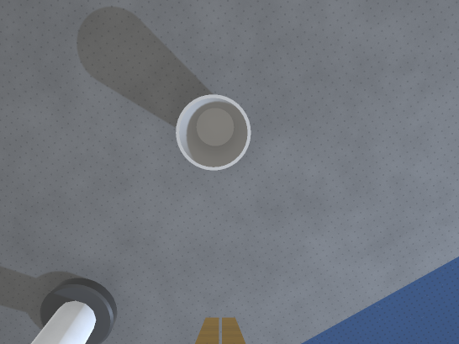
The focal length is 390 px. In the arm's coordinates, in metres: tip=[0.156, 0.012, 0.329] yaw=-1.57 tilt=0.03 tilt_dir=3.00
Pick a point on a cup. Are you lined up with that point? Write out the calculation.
Cup: pixel (213, 132)
Spot straight below the gripper: (222, 153)
Offset right in the picture ≈ -0.010 m
Offset up in the picture ≈ 0.019 m
Picture right, in the arm's axes = (cos(yaw), sin(yaw)) = (cos(-1.57), sin(-1.57)) = (0.001, -1.000)
Picture up, in the arm's axes = (-sin(yaw), cos(yaw)) = (1.000, 0.001)
Move = offset right × picture right + offset up × picture up = -0.010 × (0.001, -1.000) + 0.019 × (1.000, 0.001) = (0.019, 0.010) m
Goal = tip + move = (0.156, 0.012) + (0.019, 0.010) = (0.175, 0.022) m
Distance to move = √(0.019² + 0.010²) = 0.021 m
Lined up (within 0.02 m)? 0.021 ≥ 0.02, so no
